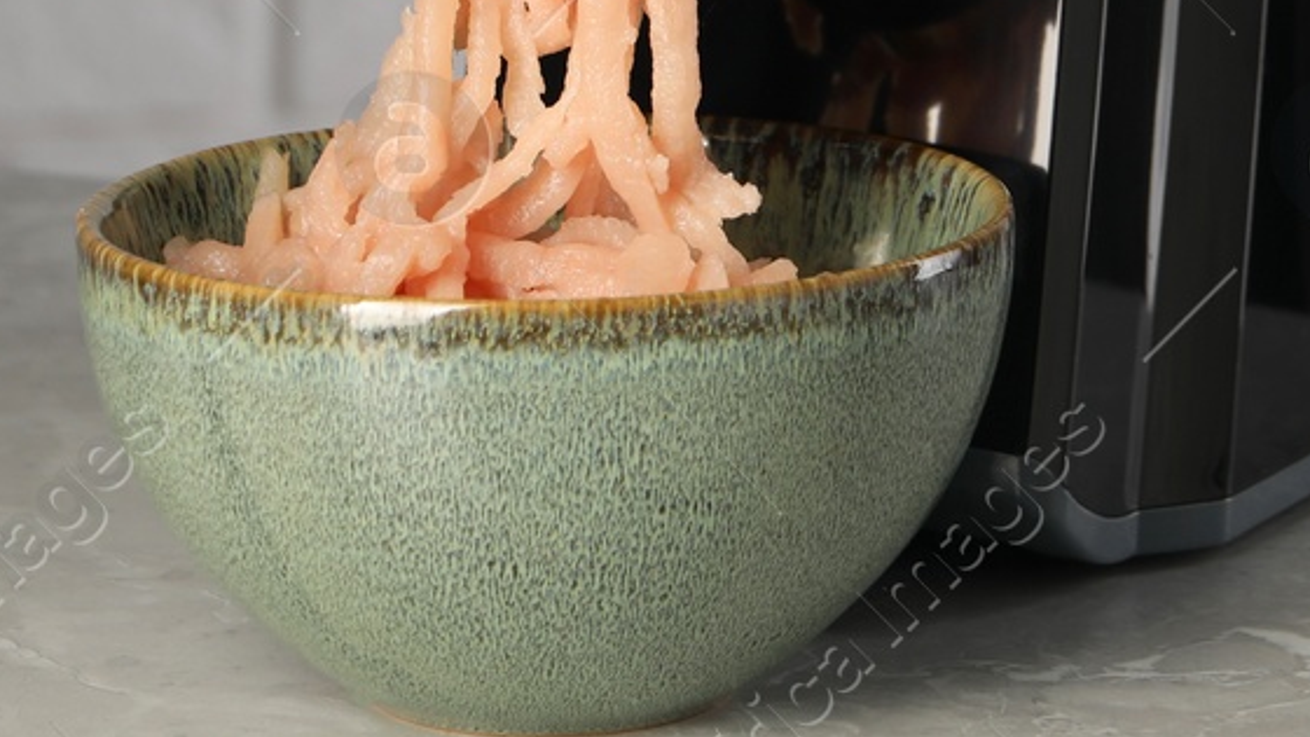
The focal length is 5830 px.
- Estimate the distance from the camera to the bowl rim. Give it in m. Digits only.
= 0.887
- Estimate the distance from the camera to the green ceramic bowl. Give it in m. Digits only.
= 0.892
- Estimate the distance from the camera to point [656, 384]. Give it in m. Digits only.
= 0.893
